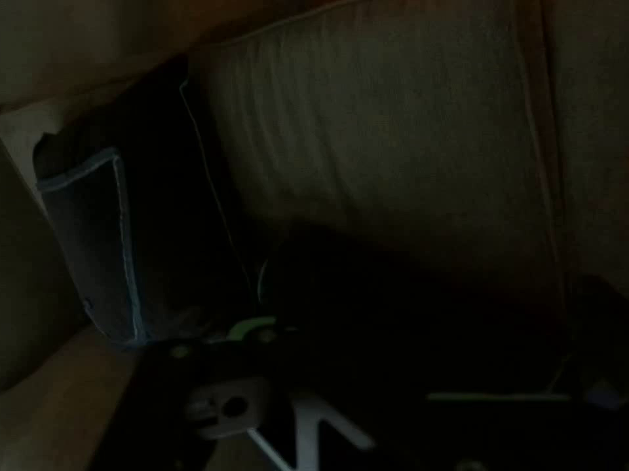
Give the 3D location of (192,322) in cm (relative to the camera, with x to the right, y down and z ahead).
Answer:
(-17.7, 12.8, 71.6)

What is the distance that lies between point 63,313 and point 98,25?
88.6cm

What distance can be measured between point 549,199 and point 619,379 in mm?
417

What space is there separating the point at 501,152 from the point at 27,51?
1883mm

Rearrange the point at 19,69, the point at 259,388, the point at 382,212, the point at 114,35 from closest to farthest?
the point at 259,388
the point at 382,212
the point at 114,35
the point at 19,69

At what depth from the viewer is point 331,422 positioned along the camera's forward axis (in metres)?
0.09

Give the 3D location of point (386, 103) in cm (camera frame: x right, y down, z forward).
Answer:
(8.3, -15.3, 54.9)

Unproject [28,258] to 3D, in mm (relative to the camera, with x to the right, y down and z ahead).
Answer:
(-679, 54, 1202)

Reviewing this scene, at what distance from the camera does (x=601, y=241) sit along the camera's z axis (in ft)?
1.62

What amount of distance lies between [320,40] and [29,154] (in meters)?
0.82

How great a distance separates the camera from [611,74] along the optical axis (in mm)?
426

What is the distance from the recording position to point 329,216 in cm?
68.7

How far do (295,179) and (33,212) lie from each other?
0.83 m

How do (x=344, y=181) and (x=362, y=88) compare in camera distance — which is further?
(x=344, y=181)

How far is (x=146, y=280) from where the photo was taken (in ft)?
2.38

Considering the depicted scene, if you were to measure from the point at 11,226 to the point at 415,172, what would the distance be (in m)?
1.03

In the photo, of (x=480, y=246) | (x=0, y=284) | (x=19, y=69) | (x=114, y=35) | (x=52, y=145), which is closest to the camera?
(x=480, y=246)

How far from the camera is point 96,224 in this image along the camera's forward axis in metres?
0.75

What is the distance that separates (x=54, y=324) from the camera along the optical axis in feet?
4.06

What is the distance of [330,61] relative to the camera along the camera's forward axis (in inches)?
22.73

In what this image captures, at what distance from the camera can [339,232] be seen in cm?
69.0

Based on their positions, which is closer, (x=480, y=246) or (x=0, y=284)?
(x=480, y=246)

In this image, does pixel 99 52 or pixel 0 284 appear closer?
pixel 0 284
